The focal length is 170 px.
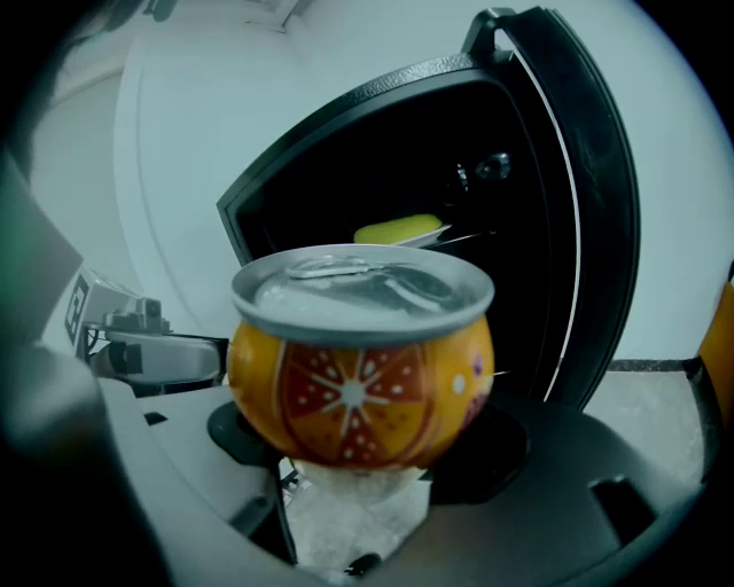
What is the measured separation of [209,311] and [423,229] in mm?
646

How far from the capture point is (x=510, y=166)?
0.112 m

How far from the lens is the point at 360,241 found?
0.300m

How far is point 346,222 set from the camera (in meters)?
0.309

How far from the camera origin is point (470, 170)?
141 mm

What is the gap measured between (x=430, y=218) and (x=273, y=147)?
234mm

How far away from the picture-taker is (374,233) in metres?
0.290

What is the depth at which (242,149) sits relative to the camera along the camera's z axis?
437 millimetres

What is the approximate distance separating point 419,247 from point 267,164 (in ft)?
0.735

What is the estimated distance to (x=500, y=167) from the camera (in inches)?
4.71

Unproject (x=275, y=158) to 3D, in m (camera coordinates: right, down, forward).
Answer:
(-0.096, -0.138, 0.141)

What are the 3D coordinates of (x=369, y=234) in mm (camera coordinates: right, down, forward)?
(3, -100, 294)

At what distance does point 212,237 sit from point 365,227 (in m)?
0.514

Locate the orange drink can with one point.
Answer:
(361, 367)

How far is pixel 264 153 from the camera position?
14.0 cm
